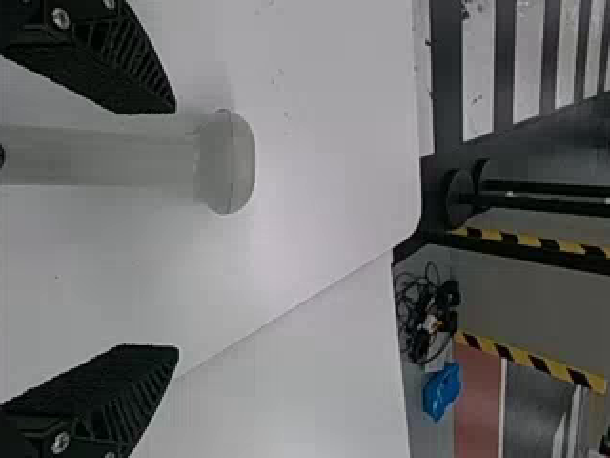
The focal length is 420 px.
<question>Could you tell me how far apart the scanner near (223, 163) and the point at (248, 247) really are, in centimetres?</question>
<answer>around 12.8cm</answer>
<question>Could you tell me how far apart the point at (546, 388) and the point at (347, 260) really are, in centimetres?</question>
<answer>around 513.2cm</answer>
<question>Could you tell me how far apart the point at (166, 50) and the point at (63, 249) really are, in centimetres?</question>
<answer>around 14.6cm</answer>
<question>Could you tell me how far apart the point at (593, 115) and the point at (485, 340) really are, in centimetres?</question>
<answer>around 345.8cm</answer>
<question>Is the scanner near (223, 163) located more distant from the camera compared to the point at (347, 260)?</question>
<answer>no</answer>
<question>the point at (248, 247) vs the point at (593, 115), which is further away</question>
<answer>the point at (593, 115)</answer>
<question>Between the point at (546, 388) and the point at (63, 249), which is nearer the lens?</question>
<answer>the point at (63, 249)</answer>
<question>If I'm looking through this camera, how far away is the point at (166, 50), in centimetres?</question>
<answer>around 28.5cm</answer>
